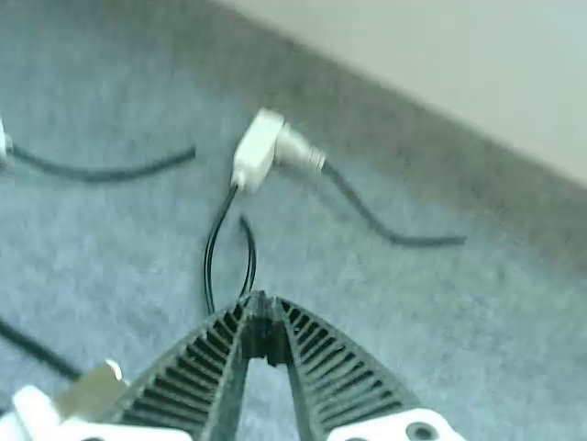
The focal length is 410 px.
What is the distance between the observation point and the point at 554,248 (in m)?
0.327

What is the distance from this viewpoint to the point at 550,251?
325mm

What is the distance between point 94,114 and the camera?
0.319 m

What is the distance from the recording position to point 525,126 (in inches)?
14.39

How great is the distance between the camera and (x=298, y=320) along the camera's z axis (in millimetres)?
110

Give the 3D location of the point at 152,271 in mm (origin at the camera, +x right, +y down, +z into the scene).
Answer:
(-97, 32, 263)

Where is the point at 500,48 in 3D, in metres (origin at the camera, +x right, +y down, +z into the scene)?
(0.158, -0.140, 0.337)

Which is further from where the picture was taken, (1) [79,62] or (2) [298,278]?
(1) [79,62]

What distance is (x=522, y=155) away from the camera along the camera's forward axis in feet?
1.238

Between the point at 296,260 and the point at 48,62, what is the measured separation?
0.261m

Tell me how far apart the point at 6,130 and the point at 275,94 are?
0.206 meters

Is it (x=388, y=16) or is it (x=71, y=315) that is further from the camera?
(x=388, y=16)

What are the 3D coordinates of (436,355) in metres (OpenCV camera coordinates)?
(0.084, 0.086, 0.266)

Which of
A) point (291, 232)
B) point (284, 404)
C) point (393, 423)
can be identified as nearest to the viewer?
point (393, 423)

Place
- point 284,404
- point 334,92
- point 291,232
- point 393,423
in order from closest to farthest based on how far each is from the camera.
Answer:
point 393,423
point 284,404
point 291,232
point 334,92

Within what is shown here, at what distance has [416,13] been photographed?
35.1 cm

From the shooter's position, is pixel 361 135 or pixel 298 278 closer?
pixel 298 278

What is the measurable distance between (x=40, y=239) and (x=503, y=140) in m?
0.379

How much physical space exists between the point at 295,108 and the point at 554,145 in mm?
230

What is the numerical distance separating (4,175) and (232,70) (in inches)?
7.68

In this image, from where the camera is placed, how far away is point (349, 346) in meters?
0.099

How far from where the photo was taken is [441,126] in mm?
380

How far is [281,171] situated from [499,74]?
0.203m
